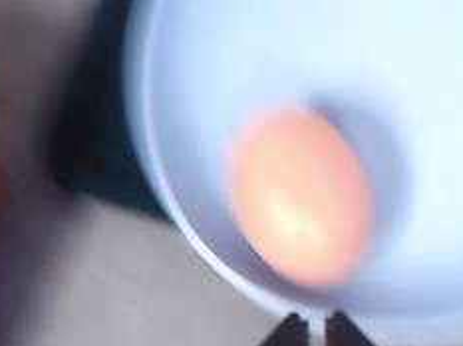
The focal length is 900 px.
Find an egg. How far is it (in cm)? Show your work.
Location: (303, 203)
Endpoints: (247, 123), (355, 268)
Span in pixels = √((355 - 247)² + (268 - 123)²) = 181 px
True span ≈ 5.7 cm
Distance from the camera = focal length · true span / span in pixels = 900 · 5.7 / 181 = 28.3 cm
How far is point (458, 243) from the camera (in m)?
0.29
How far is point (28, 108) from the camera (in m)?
0.37
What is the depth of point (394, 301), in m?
0.28
